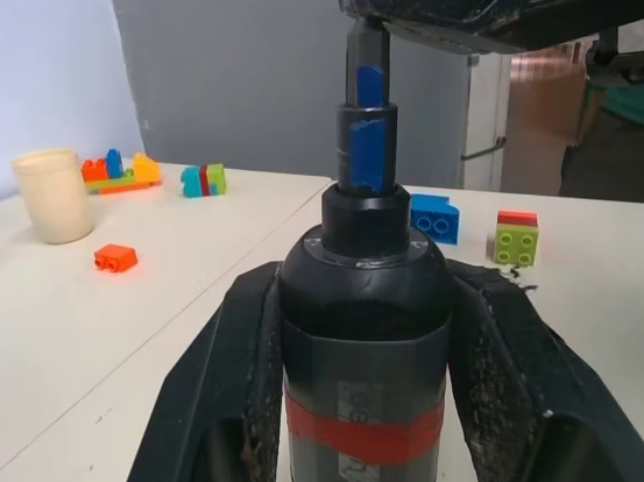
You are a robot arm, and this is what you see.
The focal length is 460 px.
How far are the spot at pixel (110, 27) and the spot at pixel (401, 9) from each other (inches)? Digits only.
32.9
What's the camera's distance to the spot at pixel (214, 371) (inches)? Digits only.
2.6
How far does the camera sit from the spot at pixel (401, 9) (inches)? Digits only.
2.7
